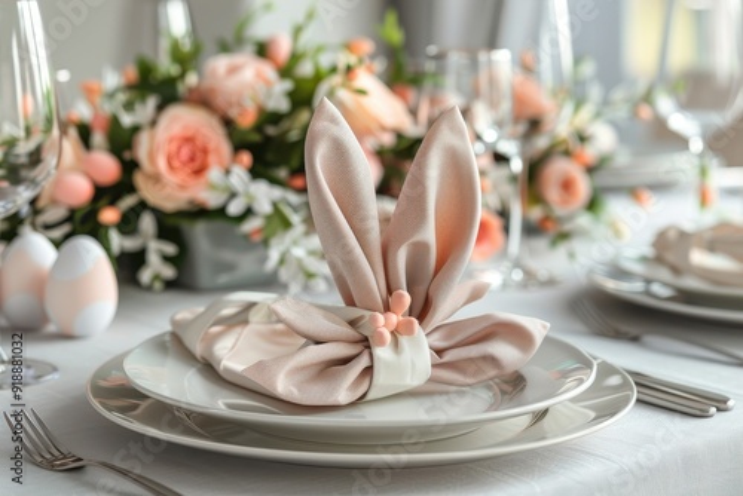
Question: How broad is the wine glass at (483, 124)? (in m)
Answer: Approx. 0.064 m

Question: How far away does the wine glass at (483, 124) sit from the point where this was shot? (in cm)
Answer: Approx. 129.9 cm

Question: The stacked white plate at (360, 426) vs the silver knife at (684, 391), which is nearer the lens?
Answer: The stacked white plate

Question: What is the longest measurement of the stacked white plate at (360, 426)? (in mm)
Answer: Approx. 273 mm

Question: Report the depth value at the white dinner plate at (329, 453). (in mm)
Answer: Approx. 804 mm

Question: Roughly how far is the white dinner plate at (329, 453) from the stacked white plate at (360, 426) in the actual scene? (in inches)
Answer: Approx. 0.8 in

